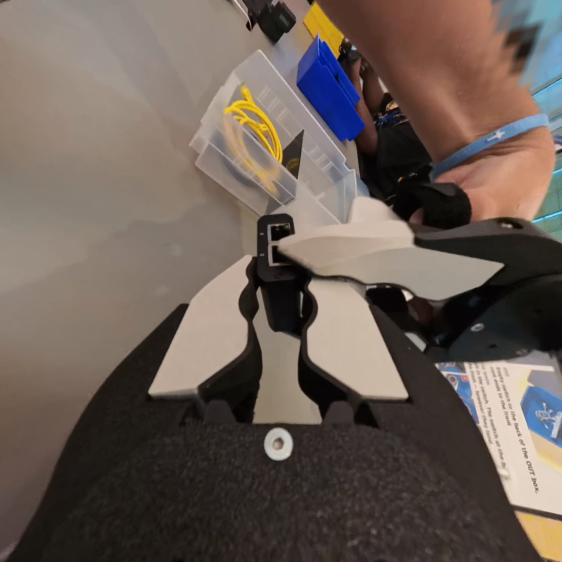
What's the range from the camera to pixel (272, 347)?
339 millimeters.

Work out how far pixel (309, 314) is from the camera's viewpoint.
101 millimeters.

how far apart pixel (475, 114) and pixel (309, 314)
168 millimeters.

Pixel (195, 19) — depth?
460 millimeters.

Tell me which of pixel (446, 274) and pixel (219, 130) sits nearer to the lens.
Pixel (446, 274).

